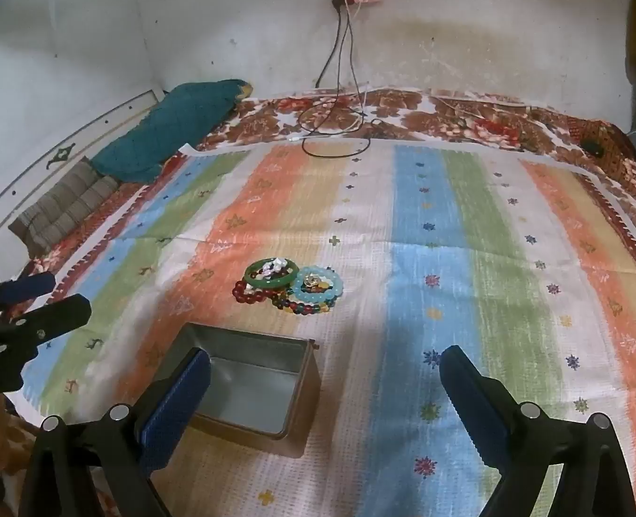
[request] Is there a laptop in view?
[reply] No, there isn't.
[request] Estimate the true distance between the spot at x=196, y=166 and the spot at x=485, y=121. Give it in centimetres.
[reply] 89.4
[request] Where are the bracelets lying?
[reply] They are lying on a cloth-covered bed.
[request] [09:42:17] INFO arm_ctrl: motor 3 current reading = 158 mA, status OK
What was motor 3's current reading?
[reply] 158 mA
[request] What's the length of the vector from the empty open metal tin at pixel x=256, y=389 to the spot at x=484, y=160 (centimetres)?
[reply] 69.5
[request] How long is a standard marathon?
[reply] About 42.2 kilometres
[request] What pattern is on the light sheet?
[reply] Colourful stripes with small flower or star shapes
